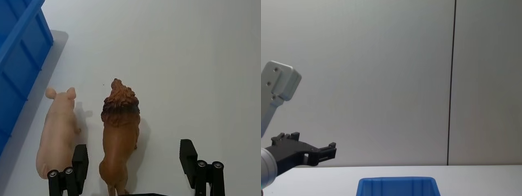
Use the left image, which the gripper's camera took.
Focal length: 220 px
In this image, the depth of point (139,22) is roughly 333 mm.
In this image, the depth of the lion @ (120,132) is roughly 177 mm.
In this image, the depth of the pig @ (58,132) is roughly 185 mm.
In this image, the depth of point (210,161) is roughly 218 mm.
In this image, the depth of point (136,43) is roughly 310 mm.
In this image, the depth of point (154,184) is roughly 208 mm.
